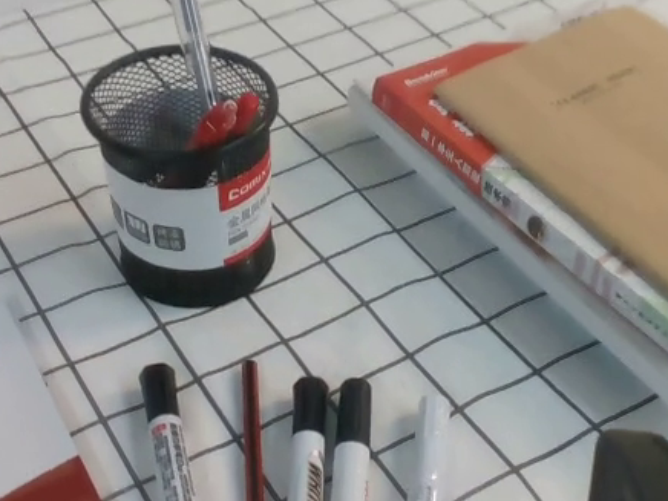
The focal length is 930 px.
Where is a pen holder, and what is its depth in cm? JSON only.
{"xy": [192, 209], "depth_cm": 42.5}
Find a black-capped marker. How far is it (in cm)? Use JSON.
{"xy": [175, 472], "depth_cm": 38.8}
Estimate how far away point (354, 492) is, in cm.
39.1
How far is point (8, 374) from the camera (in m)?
0.438
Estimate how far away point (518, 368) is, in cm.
44.5
